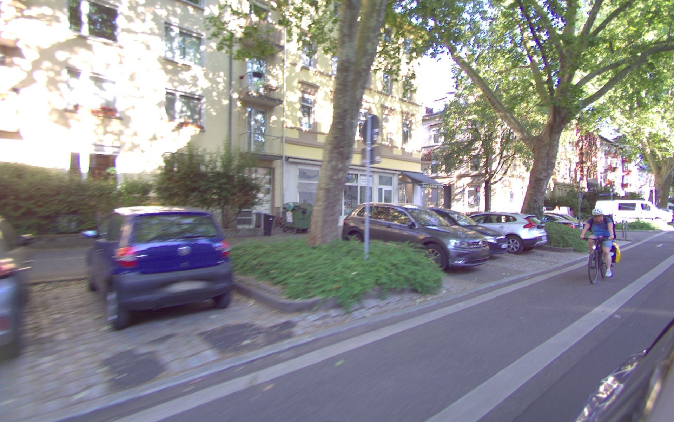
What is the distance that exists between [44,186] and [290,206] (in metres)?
8.85

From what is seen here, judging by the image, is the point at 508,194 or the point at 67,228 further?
the point at 508,194

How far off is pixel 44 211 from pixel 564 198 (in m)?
50.8

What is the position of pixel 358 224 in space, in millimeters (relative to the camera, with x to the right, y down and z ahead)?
(790, 521, 10516)

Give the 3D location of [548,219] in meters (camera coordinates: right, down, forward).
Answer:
(9.45, 0.53, 15.24)

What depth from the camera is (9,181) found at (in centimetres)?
958

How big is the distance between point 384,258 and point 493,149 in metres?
28.0

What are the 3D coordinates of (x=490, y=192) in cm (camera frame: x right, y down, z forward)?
(1700, -154, 3754)

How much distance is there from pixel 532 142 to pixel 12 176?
62.3 ft

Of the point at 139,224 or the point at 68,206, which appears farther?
the point at 68,206

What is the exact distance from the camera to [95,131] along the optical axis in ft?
45.1

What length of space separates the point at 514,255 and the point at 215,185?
10.9 meters

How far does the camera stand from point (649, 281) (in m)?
7.40

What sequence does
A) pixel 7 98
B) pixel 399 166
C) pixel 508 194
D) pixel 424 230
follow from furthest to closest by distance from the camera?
1. pixel 508 194
2. pixel 399 166
3. pixel 7 98
4. pixel 424 230

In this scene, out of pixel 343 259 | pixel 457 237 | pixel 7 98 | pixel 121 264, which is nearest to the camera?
pixel 121 264

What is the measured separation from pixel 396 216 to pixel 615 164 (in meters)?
80.9

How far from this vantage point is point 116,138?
46.7ft

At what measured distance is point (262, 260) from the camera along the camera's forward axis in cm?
703

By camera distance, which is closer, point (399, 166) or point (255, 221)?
point (255, 221)

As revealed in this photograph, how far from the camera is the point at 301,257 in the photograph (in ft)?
20.2

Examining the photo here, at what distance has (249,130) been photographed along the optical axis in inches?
679

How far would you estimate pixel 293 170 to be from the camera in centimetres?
1990

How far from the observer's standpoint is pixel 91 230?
19.8 feet
